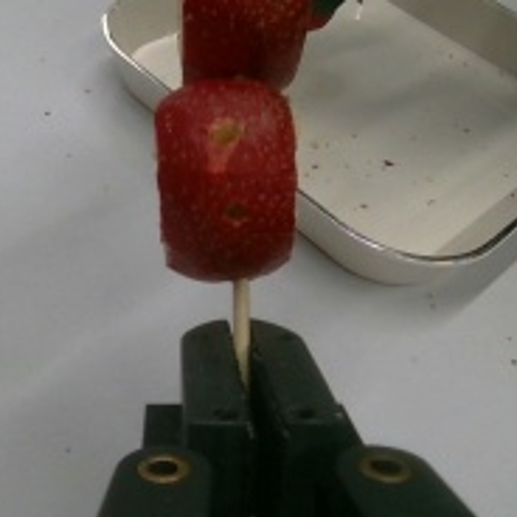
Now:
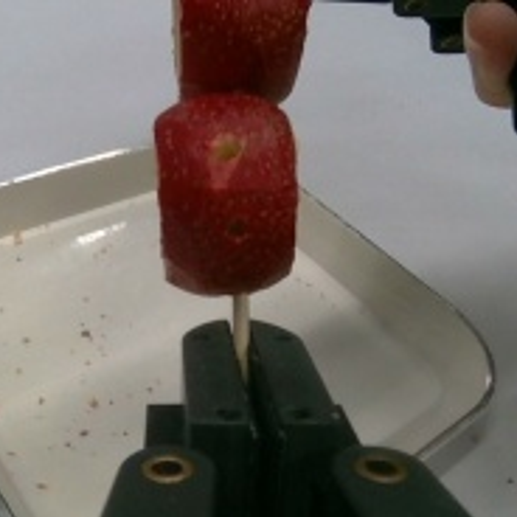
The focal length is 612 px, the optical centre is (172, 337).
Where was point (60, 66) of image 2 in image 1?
out of view
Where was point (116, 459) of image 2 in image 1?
[346, 184]
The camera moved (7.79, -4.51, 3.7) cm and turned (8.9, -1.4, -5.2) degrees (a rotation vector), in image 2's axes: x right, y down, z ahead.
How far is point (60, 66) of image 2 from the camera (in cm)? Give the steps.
Same point in image 1: out of view, so can't triangulate
Estimated depth: about 31.0 cm
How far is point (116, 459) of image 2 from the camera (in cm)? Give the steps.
Same point in image 1: (346, 184)
Lens distortion: small
With the camera's turn undone = (346, 184) rotated by (-8.9, 1.4, 5.2) degrees = (367, 298)
Shift in x = 367 - 116 = 251 px
Pixels from centre = 367 - 172 = 195 px
Depth = (focal length * move right - pixels from centre * move ahead) / shift = (612 * 7.79 - 195 * 3.7) / 251 = (4767.48 - 721.5) / 251 = 4045.98 / 251 = 16.1 cm
